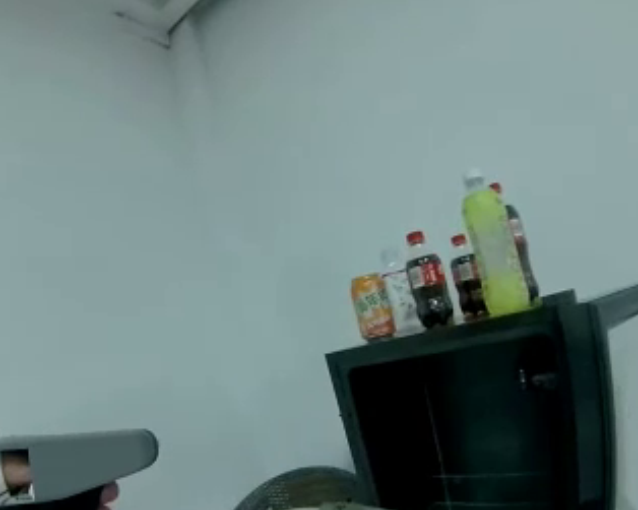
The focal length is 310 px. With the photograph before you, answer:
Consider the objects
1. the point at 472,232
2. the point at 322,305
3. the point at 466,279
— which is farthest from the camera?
the point at 322,305

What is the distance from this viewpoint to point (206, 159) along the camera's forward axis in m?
1.298

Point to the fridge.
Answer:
(498, 435)

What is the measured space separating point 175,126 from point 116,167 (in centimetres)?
34.4

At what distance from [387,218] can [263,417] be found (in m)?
0.814

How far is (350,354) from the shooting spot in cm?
47.4

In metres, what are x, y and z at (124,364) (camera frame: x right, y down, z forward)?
(-0.591, 0.293, 0.801)

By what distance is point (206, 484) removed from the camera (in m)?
0.779

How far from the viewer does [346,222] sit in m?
0.944

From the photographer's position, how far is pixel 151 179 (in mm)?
1106

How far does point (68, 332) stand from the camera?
0.730 metres

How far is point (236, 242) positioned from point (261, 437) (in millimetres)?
736

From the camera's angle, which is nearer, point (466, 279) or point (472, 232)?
point (472, 232)

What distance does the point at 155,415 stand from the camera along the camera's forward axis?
79.0cm

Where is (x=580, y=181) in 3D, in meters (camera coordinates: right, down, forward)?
(0.619, -0.222, 0.632)

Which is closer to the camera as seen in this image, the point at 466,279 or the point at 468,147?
the point at 466,279

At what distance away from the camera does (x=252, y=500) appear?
2.668 feet

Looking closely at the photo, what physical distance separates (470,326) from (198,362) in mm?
887
